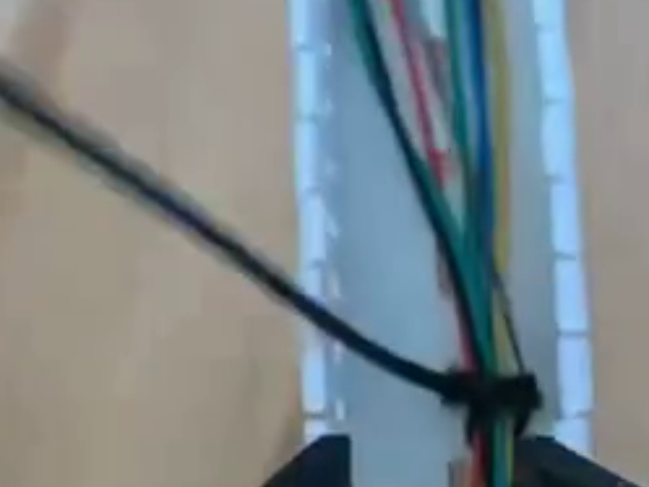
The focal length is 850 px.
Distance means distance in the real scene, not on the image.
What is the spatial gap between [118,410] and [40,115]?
0.082 meters

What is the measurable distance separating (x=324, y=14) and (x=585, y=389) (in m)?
0.112

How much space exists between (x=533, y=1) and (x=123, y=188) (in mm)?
112

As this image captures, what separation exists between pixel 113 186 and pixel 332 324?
0.069 meters

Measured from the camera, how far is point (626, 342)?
191 mm

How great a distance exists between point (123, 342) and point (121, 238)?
0.088ft

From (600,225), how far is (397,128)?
0.175 ft

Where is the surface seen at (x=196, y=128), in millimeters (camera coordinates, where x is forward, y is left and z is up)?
(220, 33, 29)

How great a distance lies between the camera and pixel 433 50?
21.2 cm

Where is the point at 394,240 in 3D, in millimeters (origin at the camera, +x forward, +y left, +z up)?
(204, -17, 0)

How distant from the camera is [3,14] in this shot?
0.237 meters

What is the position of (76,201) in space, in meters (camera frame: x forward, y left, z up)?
(0.221, 0.064, 0.010)

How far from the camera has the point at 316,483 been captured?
3.42 inches

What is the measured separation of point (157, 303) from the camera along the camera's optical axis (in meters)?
0.212

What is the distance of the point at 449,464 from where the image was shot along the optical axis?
0.190 meters

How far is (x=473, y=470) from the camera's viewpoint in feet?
0.620

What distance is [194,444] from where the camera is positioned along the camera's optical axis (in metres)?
0.202

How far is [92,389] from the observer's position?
0.687 ft
